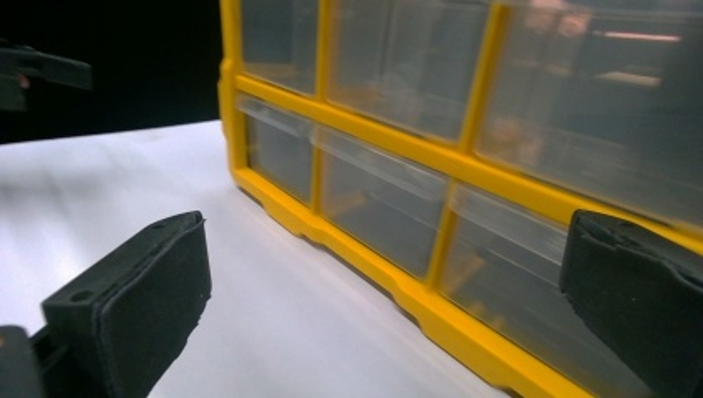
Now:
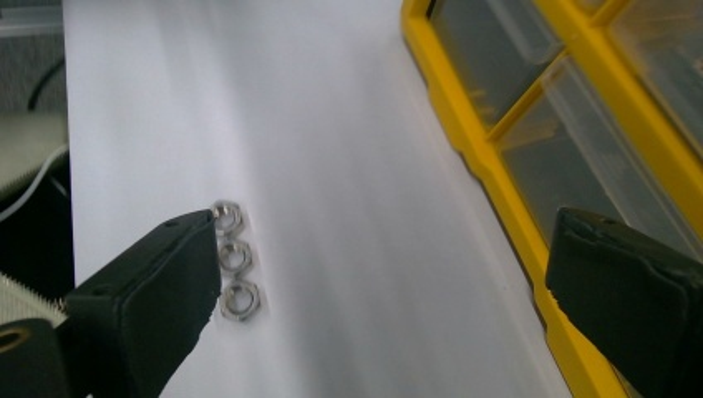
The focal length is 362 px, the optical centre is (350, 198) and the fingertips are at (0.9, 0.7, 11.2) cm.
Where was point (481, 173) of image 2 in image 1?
[318, 236]
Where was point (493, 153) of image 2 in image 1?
[322, 220]
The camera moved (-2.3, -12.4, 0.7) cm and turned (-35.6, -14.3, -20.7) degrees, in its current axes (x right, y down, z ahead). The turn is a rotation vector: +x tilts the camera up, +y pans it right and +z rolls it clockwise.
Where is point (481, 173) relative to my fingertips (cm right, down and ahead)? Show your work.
Same point in image 1: (318, 236)
Lens distortion: small
Without the rotation = (318, 236) rotated by (35.6, 14.3, 20.7) degrees = (445, -2)
Disparity in y = -2 - 173 = -175 px
Pixels from centre = -2 - 198 = -200 px
Depth = (focal length × move down - pixels from centre × move ahead) / disparity = (362 × (-12.4) - (-200) × 0.7) / (-175) = (-4488.8 - (-140)) / (-175) = -4348.8 / (-175) = 24.9 cm
Right of the camera = (x - centre x) × depth / focal length = (481 - 350) × 24.9 / 362 = 9.0 cm
Down from the camera = (y - centre y) × depth / focal length = (173 - 198) × 24.9 / 362 = -1.7 cm
From the fingertips = (right, down, depth) - fingertips = (9.0, -1.7, 24.9) - (0.9, 0.7, 11.2) = (8.1, -2.4, 13.7) cm
If I closed now, would that point be between the fingertips? no
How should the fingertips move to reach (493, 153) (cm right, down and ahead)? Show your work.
Same point in image 1: (322, 220)
Lens distortion: small
Without the rotation = (322, 220) rotated by (35.6, 14.3, 20.7) degrees = (458, -22)
Disparity in y = -22 - 153 = -175 px
Pixels from centre = -22 - 198 = -220 px
Depth = (focal length × move down - pixels from centre × move ahead) / disparity = (362 × (-12.4) - (-220) × 0.7) / (-175) = (-4488.8 - (-154)) / (-175) = -4334.8 / (-175) = 24.8 cm
Right of the camera = (x - centre x) × depth / focal length = (493 - 350) × 24.8 / 362 = 9.8 cm
Down from the camera = (y - centre y) × depth / focal length = (153 - 198) × 24.8 / 362 = -3.1 cm
From the fingertips = (right, down, depth) - fingertips = (9.8, -3.1, 24.8) - (0.9, 0.7, 11.2) = (8.9, -3.8, 13.6) cm
If I closed now, would that point be between the fingertips? no
